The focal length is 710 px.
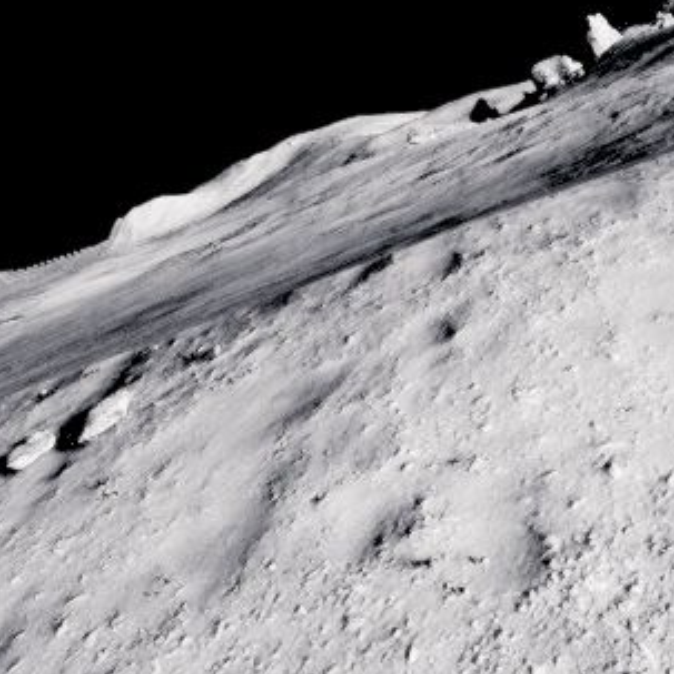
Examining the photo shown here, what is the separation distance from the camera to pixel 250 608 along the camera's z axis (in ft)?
15.0

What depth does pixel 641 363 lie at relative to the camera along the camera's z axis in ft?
17.6

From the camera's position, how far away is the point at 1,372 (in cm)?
1315

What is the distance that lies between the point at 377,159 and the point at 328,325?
24.0m

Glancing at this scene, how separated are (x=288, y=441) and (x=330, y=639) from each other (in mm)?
2226

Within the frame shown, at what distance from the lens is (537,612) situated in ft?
12.1

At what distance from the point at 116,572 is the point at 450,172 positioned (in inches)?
720

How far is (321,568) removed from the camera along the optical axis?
464cm

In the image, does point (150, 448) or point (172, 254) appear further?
point (172, 254)

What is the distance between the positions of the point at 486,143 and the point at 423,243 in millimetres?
17009

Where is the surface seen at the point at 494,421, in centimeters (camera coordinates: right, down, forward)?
(120, 66, 525)

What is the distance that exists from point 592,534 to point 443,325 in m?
3.03

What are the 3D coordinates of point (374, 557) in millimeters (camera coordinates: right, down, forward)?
(255, 1472, 4540)

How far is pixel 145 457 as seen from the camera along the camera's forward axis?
22.5 ft

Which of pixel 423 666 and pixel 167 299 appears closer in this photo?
pixel 423 666

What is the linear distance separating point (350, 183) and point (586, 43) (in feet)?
130

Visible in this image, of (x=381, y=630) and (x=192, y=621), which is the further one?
(x=192, y=621)

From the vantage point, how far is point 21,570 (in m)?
6.07

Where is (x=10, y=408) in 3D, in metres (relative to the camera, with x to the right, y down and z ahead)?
(-4.03, 0.97, 9.24)

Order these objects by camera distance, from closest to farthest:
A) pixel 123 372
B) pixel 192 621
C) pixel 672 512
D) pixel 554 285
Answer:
1. pixel 672 512
2. pixel 192 621
3. pixel 554 285
4. pixel 123 372

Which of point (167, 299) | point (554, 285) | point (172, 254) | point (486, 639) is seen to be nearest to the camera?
point (486, 639)

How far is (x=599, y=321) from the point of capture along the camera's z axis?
19.7 feet

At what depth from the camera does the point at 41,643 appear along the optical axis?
5129mm
